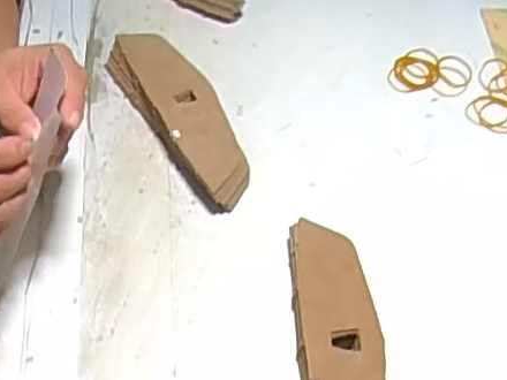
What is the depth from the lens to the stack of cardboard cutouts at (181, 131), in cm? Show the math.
Opposite edges: (116, 35), (238, 201)
Actual size across the line of sight ≈ 19.7 cm
Apparent size = √((238 - 116)² + (201 - 35)²) = 206 px
Focal length ≈ 700 px
Distance = focal length × actual size / apparent size = 700 × 19.7 / 206 = 66.9 cm
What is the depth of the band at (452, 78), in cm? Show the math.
Opposite edges: (452, 55), (452, 97)
Actual size across the line of sight ≈ 4.3 cm
Apparent size = 97 - 55 = 42 px
Distance = focal length × actual size / apparent size = 700 × 4.3 / 42 = 71.7 cm
